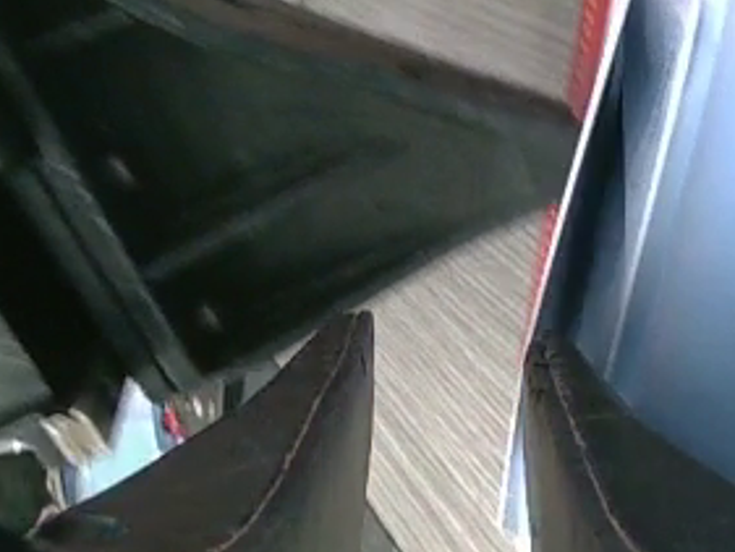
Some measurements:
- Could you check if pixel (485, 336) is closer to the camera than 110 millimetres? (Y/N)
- N
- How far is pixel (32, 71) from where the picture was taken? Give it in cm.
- 15.1 centimetres
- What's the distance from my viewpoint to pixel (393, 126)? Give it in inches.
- 6.8 inches
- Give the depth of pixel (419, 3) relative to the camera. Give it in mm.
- 254 millimetres
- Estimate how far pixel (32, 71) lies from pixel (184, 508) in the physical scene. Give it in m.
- 0.090 metres
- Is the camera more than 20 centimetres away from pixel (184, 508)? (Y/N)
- N
